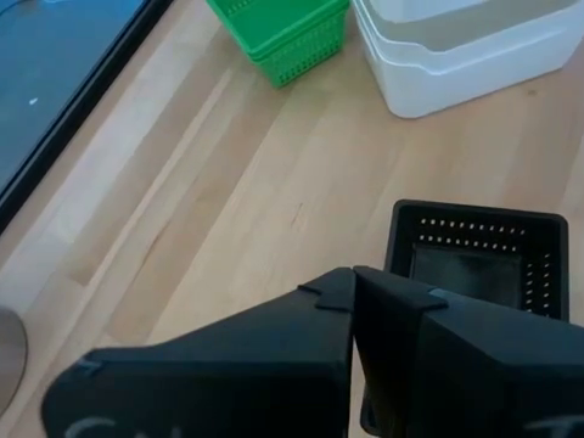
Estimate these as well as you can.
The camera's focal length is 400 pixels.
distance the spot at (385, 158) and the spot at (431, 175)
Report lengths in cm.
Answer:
5.0
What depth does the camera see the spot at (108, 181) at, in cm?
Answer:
47.1
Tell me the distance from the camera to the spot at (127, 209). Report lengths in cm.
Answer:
44.7
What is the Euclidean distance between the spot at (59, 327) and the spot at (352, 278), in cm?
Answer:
40.9
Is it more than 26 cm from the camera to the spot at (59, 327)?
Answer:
yes
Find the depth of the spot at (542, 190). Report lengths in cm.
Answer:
34.8
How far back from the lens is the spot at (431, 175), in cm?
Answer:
38.1
